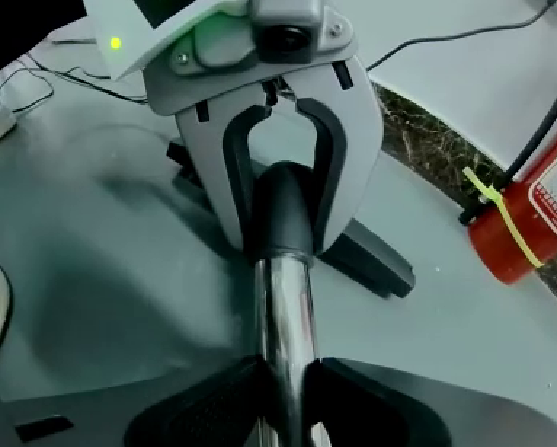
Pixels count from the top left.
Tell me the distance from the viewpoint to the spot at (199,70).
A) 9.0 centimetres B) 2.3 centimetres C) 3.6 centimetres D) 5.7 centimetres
A) 9.0 centimetres
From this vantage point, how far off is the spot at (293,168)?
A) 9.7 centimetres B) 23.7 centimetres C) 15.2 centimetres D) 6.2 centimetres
C) 15.2 centimetres
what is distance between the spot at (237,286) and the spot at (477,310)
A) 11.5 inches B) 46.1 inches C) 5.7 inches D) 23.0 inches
A) 11.5 inches
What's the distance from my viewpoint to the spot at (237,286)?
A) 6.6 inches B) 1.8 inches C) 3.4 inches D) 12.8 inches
A) 6.6 inches
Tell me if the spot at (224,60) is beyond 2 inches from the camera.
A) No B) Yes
B) Yes
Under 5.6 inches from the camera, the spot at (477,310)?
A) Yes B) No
B) No
